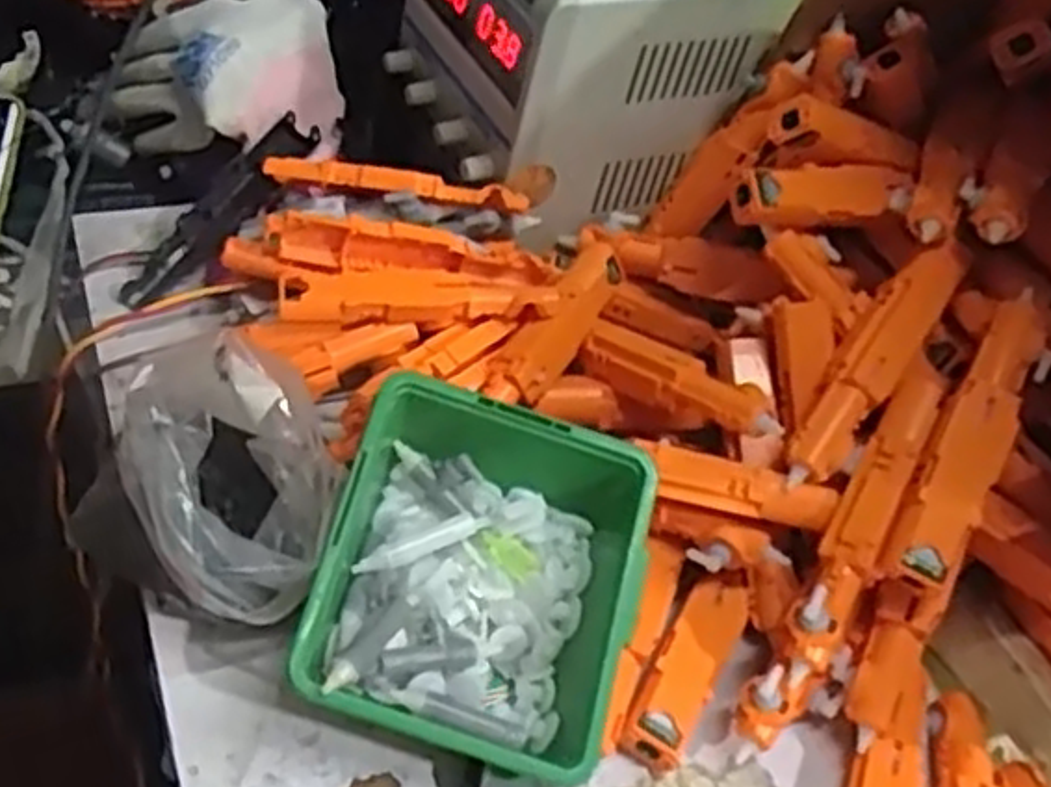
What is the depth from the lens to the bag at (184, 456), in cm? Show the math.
Edges: (275, 357), (165, 598)
True span across the view ≈ 10.0 cm
Apparent span = sqrt((275 - 165)^2 + (598 - 357)^2) = 265 px
Focal length ≈ 1150 px
Distance = focal length * true span / apparent span = 1150 * 10.0 / 265 = 43.4 cm
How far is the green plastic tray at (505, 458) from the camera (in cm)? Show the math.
Edges: (542, 415), (431, 747)
True span across the view ≈ 13.0 cm
Apparent span = sqrt((542 - 431)^2 + (747 - 415)^2) = 350 px
Distance = focal length * true span / apparent span = 1150 * 13.0 / 350 = 42.7 cm
